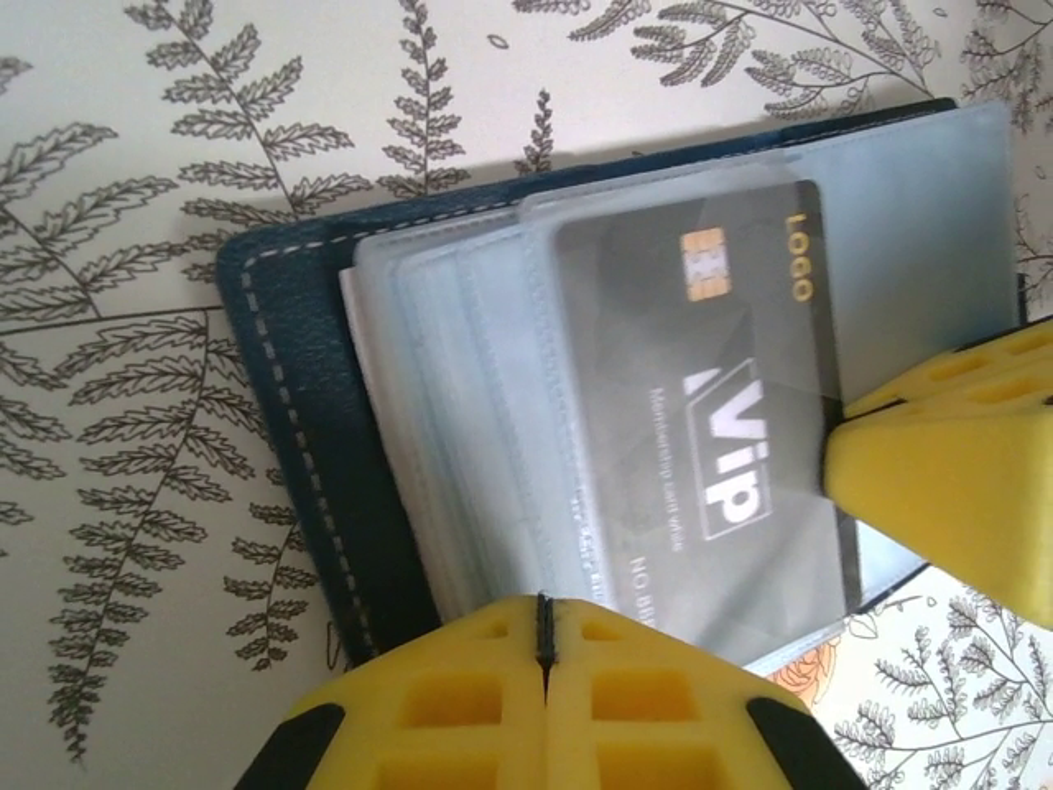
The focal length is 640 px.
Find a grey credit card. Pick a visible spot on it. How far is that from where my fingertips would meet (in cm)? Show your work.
Where the fingertips would meet: at (544, 630), depth ≈ 9.4 cm
Grey credit card: at (700, 325), depth ≈ 10.6 cm
Forward = object depth − fingertip depth = 10.6 − 9.4 = 1.2 cm
Right of the fingertips ≈ 2.6 cm
Down from the fingertips ≈ -4.6 cm
Distance = √(forward² + right² + down²) = √(1.2² + 2.6² + (-4.6)²) = 5.4 cm
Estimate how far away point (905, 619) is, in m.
0.159
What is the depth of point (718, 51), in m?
0.117
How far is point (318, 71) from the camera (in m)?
0.085
